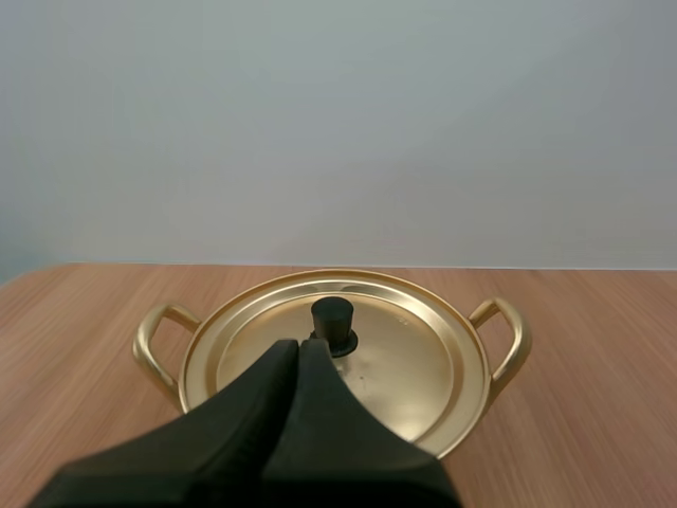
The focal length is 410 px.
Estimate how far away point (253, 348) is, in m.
0.24
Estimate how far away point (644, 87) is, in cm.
34.8
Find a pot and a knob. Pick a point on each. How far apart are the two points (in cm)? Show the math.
Pot: pixel (518, 342), depth ≈ 20.8 cm
Knob: pixel (331, 322), depth ≈ 21.3 cm
Offset across the image ≈ 9.5 cm
Depth offset = 21.3 - 20.8 = 0.5 cm
Total distance = √(offset across the image² + depth offset²) = √(9.5² + 0.5²) = 9.5 cm
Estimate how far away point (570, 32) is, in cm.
32.6
